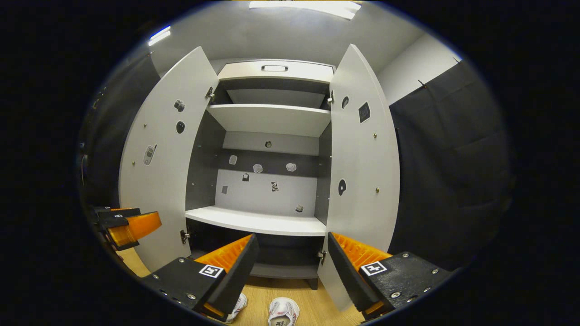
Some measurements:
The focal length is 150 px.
distance from the cabinet at (272, 72) to point (317, 187) (mm)? Tell me briefly.
Around 602 mm.
Distance of point (319, 218) from camera < 220 mm?
no
Is it the cabinet at (272, 72) or point (215, 190) that's farther from the camera? Tell me briefly.
Point (215, 190), it's more distant.
Point (317, 187) or point (390, 117): which one is farther away from the camera? Tell me briefly.
I think point (317, 187).
Estimate the true distance between point (215, 190) and point (301, 104). Measure in mm. Tell me briefly.
Straight line: 645 mm.
Could you check which is nearer to the camera, point (301, 104) or point (374, 108)? Tell me briefly.
Point (374, 108) is nearer the lens.
Please verify whether the lens is less than 920 mm from point (288, 241).
yes
